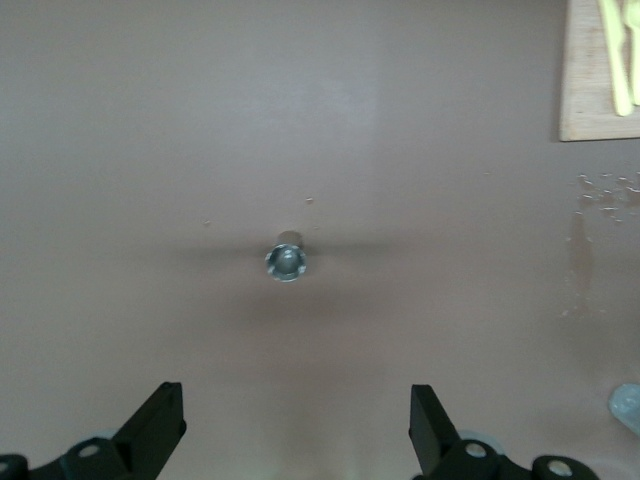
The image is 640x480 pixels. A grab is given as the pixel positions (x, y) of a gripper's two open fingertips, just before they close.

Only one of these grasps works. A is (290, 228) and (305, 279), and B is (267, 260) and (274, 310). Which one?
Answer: A

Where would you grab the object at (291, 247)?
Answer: [[261, 255], [312, 260]]

